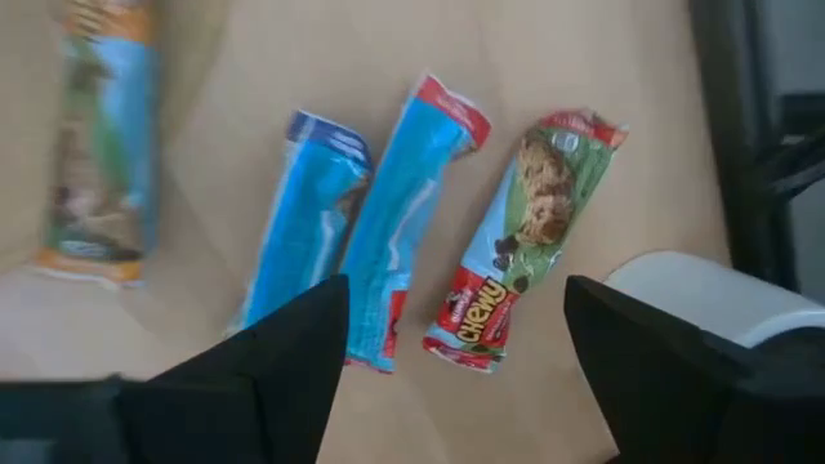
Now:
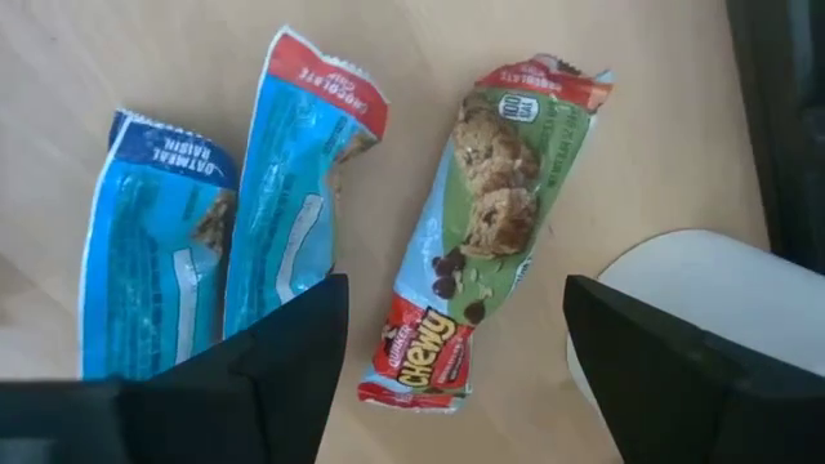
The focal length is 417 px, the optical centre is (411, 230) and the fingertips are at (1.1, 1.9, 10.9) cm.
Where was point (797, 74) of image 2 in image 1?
[748, 137]
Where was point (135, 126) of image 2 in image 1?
[319, 121]
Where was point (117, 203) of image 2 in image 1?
[305, 169]
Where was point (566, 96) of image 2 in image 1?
[597, 136]
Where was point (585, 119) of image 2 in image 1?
[609, 153]
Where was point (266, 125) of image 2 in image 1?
[407, 129]
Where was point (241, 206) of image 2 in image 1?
[375, 184]
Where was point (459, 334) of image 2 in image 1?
[508, 299]
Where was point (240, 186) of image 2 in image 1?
[377, 170]
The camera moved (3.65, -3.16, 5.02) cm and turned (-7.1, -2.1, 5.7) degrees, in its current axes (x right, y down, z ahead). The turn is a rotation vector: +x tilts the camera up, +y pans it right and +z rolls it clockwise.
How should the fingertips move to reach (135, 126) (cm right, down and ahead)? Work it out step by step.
Match in image 1: (319, 121)
Lens distortion: small
With the camera's turn undone = (319, 121) rotated by (7.1, 2.1, -5.7) degrees = (318, 74)
Parallax in x = 318 - 135 = 183 px
Pixels from centre = 318 - 411 = -93 px
Depth = (focal length × move right - pixels from centre × move ahead) / parallax = (417 × 3.65 - (-93) × 5.02) / 183 = (1522.05 - (-466.86)) / 183 = 1988.91 / 183 = 10.9 cm
Right of the camera = (x - centre x) × depth / focal length = (135 - 411) × 10.9 / 417 = -7.2 cm
Down from the camera = (y - centre y) × depth / focal length = (126 - 230) × 10.9 / 417 = -2.7 cm
Offset = (right, down, depth) - fingertips = (-7.2, -2.7, 10.9) - (1.1, 1.9, 10.9) = (-8.3, -4.6, 0.0) cm
Between the fingers? no
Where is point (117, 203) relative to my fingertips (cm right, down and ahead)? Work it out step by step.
Match in image 1: (305, 169)
Lens distortion: small
With the camera's turn undone = (305, 169) rotated by (7.1, 2.1, -5.7) degrees = (311, 126)
Parallax in x = 311 - 117 = 194 px
Pixels from centre = 311 - 411 = -100 px
Depth = (focal length × move right - pixels from centre × move ahead) / parallax = (417 × 3.65 - (-100) × 5.02) / 194 = (1522.05 - (-502)) / 194 = 2024.05 / 194 = 10.4 cm
Right of the camera = (x - centre x) × depth / focal length = (117 - 411) × 10.4 / 417 = -7.3 cm
Down from the camera = (y - centre y) × depth / focal length = (203 - 230) × 10.4 / 417 = -0.7 cm
Offset = (right, down, depth) - fingertips = (-7.3, -0.7, 10.4) - (1.1, 1.9, 10.9) = (-8.4, -2.6, -0.5) cm
Between the fingers? no
